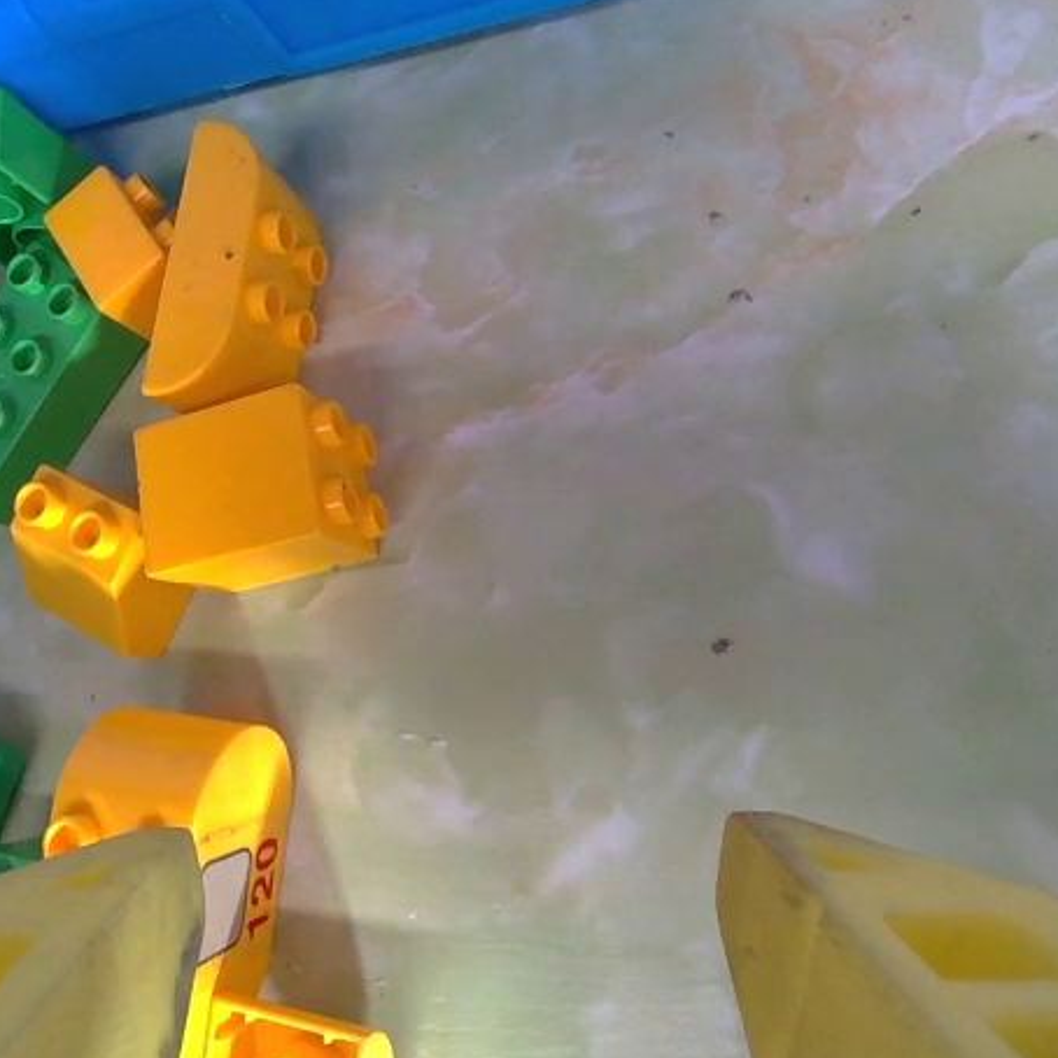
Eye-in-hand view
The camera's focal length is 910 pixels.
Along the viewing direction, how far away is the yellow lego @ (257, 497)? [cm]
17.7cm
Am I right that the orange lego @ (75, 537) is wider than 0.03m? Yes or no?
yes
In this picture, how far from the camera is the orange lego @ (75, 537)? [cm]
18.7cm
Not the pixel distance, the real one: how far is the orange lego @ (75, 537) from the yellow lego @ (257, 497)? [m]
0.042m
